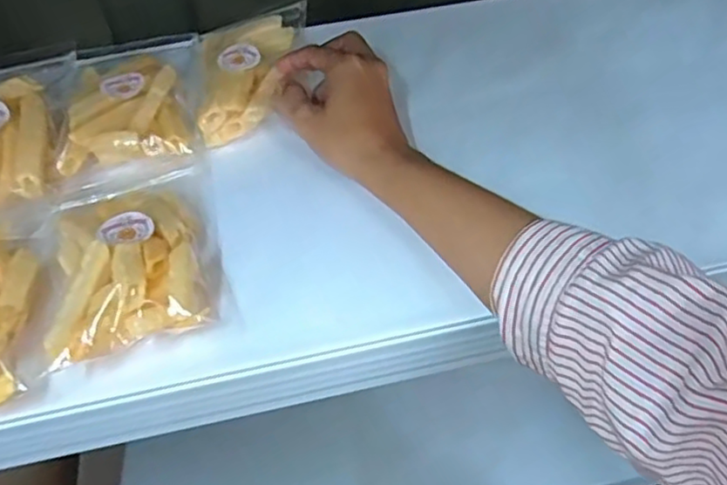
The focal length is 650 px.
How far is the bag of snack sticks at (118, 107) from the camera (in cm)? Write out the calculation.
Edge pixels: (111, 46), (111, 191)
Actual span ≈ 10.2 cm
Apparent span = 191 − 46 = 145 px
Depth = focal length × actual span ÷ apparent span = 650 × 10.2 ÷ 145 = 45.7 cm
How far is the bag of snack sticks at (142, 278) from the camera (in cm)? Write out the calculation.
Edge pixels: (131, 163), (131, 346)
Actual span ≈ 10.3 cm
Apparent span = 346 − 163 = 183 px
Depth = focal length × actual span ÷ apparent span = 650 × 10.3 ÷ 183 = 36.6 cm
